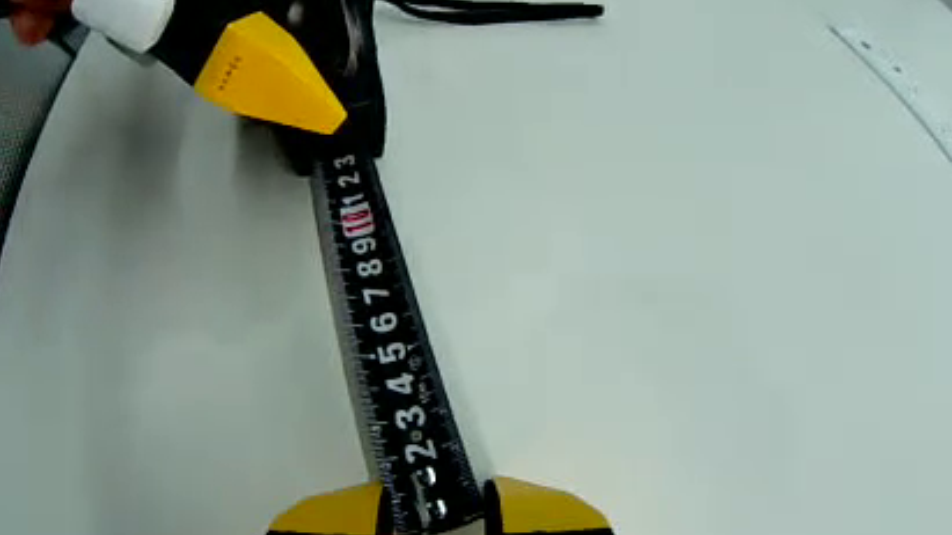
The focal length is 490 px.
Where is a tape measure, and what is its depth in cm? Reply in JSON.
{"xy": [406, 422], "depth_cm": 12.1}
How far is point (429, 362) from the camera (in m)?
0.132
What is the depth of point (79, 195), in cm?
19.3
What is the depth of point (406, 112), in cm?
20.7
